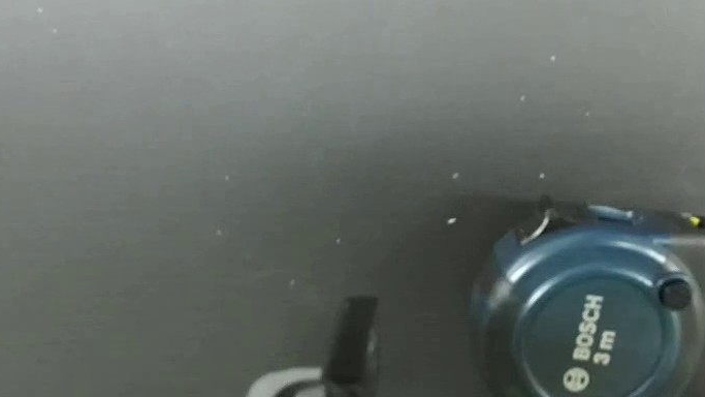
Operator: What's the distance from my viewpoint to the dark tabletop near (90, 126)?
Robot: 22.5 centimetres
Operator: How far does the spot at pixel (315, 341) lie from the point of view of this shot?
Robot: 23.2 centimetres
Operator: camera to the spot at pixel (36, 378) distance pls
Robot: 24.9 centimetres
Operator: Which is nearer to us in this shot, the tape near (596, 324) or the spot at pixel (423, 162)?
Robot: the tape near (596, 324)
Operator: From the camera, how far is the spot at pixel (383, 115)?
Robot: 21.1 centimetres
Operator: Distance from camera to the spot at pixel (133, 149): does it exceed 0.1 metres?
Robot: yes
